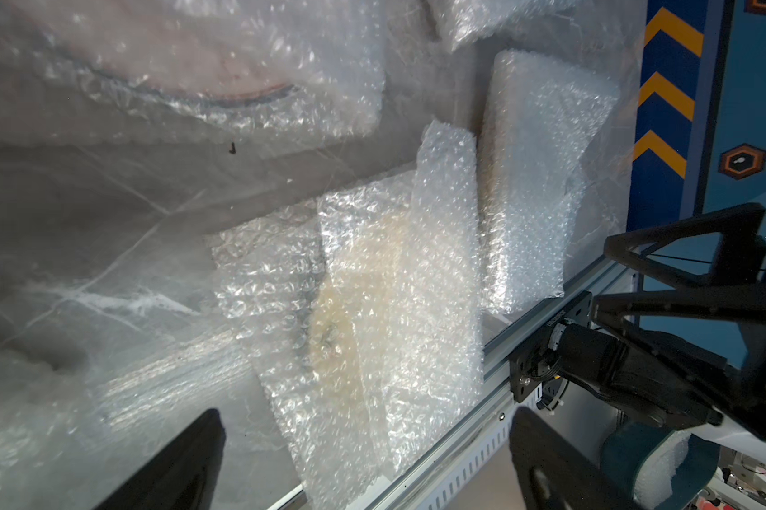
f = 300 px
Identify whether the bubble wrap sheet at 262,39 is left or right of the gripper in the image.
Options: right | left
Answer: left
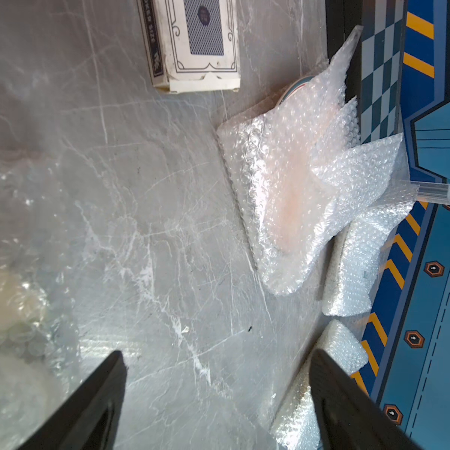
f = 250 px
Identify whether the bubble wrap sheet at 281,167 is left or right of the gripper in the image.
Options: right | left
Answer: right
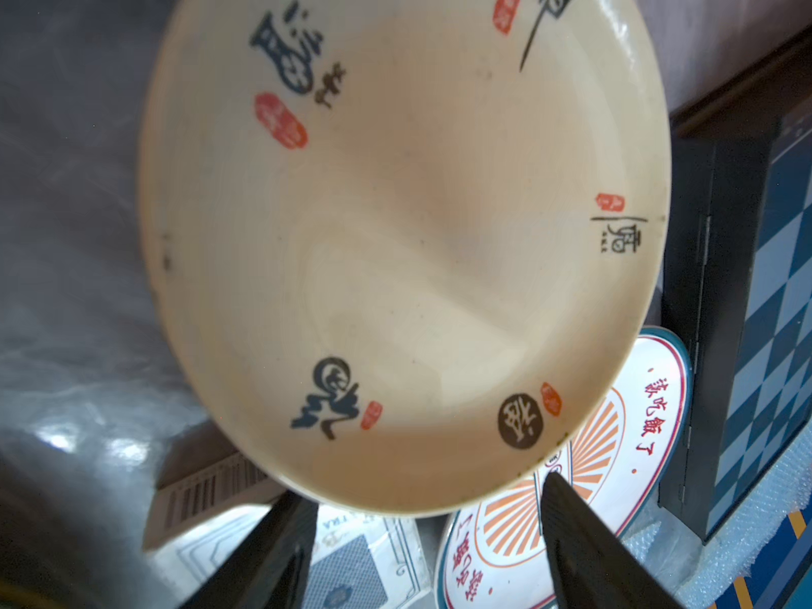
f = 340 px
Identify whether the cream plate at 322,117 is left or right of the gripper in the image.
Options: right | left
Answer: left
